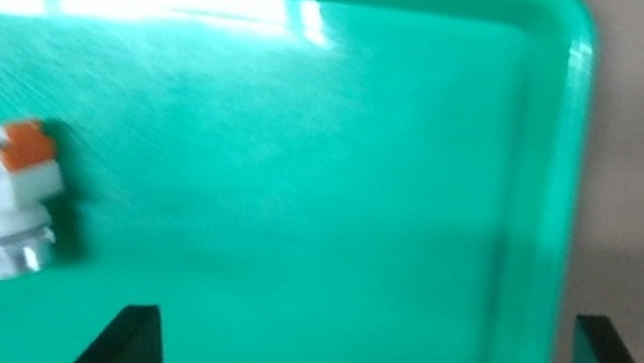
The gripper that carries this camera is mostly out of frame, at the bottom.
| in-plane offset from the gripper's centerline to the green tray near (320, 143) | Left: 3.0cm, then up: 2.6cm |
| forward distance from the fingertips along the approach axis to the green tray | 14.3cm |
